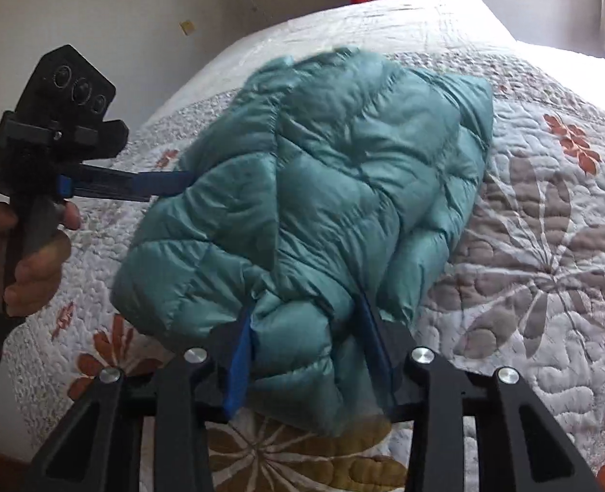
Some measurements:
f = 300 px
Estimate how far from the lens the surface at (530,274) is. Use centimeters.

The camera is 13.9 cm from the surface at (530,274).

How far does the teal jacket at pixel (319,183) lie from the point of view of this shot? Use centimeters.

Close to 12.6 cm.

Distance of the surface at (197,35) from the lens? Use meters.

That's 1.324 m.

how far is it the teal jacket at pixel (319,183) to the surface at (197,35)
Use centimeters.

180.5 cm

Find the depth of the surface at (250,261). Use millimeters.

127 mm or so.

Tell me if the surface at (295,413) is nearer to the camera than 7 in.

Yes.

